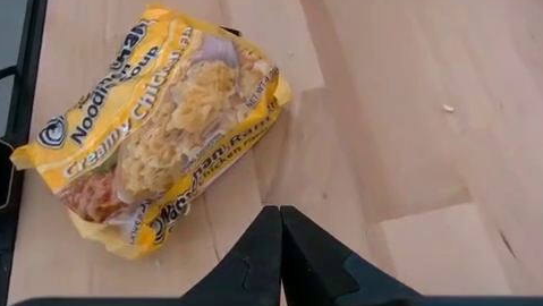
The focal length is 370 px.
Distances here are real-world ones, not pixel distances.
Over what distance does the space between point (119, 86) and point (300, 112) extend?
96 mm

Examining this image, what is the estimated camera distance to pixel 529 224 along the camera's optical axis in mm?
157

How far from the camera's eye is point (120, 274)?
0.183m

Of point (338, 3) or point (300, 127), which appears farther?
point (338, 3)

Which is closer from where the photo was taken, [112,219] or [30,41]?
[112,219]

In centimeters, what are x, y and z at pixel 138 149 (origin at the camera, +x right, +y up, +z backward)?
(-6.1, 0.2, -16.6)

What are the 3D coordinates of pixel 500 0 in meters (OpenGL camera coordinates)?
(0.122, 0.082, -0.205)

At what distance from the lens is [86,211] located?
0.165m

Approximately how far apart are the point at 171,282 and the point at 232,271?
0.125 metres

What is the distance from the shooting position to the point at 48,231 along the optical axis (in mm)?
203

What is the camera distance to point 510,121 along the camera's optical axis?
17.7cm

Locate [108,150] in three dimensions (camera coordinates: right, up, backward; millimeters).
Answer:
(-79, 1, -174)

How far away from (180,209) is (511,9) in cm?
19.8

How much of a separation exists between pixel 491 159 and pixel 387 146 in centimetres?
4.5

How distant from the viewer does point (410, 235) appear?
16.5cm

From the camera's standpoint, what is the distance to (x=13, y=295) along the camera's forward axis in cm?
19.1

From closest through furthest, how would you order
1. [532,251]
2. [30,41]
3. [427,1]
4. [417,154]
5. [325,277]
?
[325,277]
[532,251]
[417,154]
[427,1]
[30,41]

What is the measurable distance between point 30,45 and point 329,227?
0.266 m

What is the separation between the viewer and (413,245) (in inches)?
6.40

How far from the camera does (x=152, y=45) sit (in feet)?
0.649

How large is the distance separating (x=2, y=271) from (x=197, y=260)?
4.71 inches

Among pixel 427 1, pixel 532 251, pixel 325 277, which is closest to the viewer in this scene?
pixel 325 277
